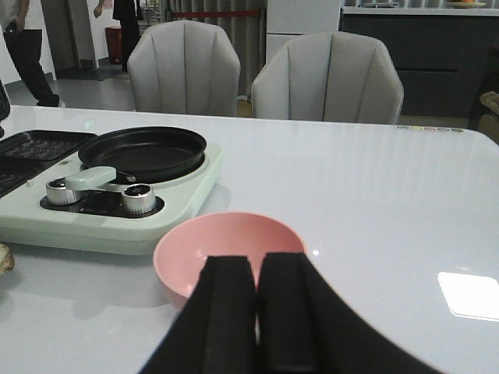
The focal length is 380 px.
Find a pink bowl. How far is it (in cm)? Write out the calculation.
Location: (228, 233)
Endpoints: (158, 274), (288, 227)
Span in the image = √((288 − 158)² + (274 − 227)²) = 138 px
True span ≈ 12.9 cm
Depth = focal length × true span / span in the image = 380 × 12.9 / 138 = 35.5 cm
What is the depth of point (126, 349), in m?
0.313
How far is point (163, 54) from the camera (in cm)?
171.2
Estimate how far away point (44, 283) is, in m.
0.382
